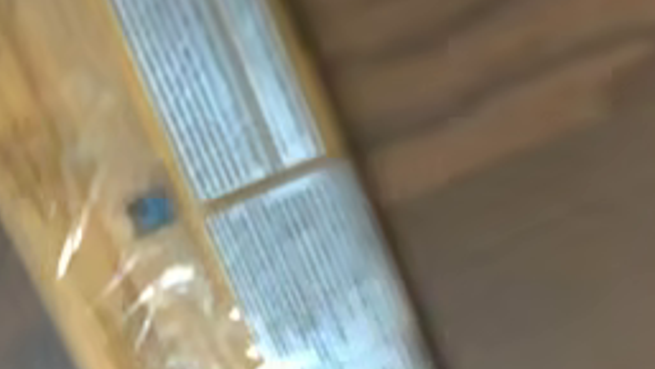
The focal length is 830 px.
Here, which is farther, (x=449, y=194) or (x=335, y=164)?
(x=449, y=194)

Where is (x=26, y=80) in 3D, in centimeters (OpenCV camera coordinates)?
(-6.7, -2.3, 20.0)

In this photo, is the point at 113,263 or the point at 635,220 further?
the point at 635,220

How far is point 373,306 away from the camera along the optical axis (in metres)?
0.208

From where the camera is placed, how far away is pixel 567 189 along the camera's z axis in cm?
24.3

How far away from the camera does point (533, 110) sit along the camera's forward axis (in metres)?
0.241

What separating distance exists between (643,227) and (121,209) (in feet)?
0.501

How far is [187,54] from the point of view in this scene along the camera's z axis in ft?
0.647

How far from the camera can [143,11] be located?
195 millimetres

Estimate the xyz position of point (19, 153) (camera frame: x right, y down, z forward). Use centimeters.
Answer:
(-7.1, -0.7, 20.5)

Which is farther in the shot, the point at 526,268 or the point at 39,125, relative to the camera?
the point at 526,268

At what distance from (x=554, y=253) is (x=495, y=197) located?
2.6 centimetres

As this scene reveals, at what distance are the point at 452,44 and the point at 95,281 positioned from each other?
0.377ft

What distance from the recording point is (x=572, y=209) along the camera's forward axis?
0.801 feet

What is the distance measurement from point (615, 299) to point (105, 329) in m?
0.148

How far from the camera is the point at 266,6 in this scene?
0.661 feet

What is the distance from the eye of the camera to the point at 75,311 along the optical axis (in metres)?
0.212

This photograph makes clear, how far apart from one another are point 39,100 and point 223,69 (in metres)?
0.042

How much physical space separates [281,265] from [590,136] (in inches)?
4.09

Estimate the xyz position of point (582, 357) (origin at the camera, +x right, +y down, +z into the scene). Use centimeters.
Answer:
(8.0, 5.4, 24.8)

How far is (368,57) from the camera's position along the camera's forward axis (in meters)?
0.235
